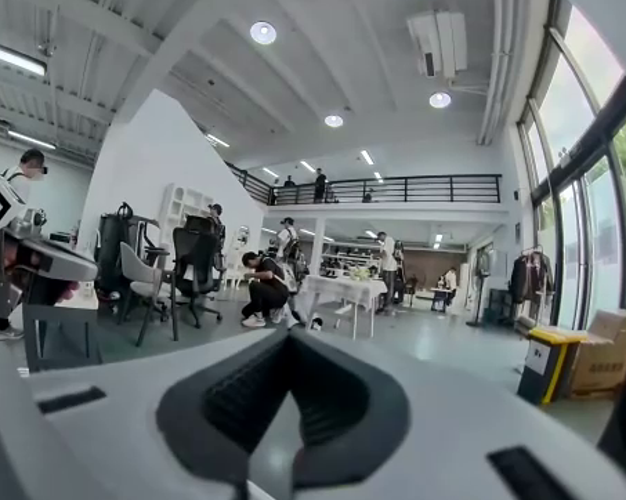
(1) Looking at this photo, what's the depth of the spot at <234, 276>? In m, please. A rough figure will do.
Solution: 4.8 m
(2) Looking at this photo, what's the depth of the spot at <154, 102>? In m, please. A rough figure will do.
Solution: 2.5 m
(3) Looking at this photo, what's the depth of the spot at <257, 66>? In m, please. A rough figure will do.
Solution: 4.2 m
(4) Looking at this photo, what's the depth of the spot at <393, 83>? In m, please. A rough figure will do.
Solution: 4.4 m
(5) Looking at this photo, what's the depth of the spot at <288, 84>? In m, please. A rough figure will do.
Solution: 4.9 m
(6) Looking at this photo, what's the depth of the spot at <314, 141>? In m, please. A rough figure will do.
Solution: 6.7 m
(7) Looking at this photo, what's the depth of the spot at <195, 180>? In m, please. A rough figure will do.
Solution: 3.7 m
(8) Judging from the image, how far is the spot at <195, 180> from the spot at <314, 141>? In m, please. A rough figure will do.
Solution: 4.5 m
